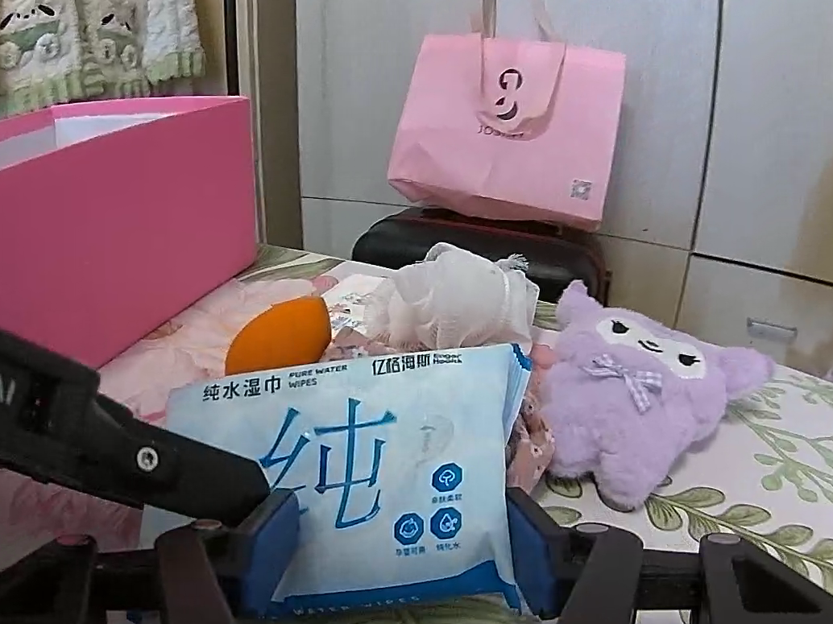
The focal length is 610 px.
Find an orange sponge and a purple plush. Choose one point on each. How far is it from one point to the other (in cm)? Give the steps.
Orange sponge: at (292, 332), depth: about 22.5 cm
Purple plush: at (632, 391), depth: about 20.4 cm
Offset across the image: about 12.5 cm
Depth offset = 22.5 - 20.4 = 2.1 cm
Straight-line distance = sqrt(offset across the image^2 + depth offset^2) = sqrt(12.5^2 + 2.1^2) = 12.7 cm
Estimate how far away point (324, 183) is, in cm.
105.0
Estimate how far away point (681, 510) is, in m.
0.198
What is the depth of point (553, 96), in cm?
74.8
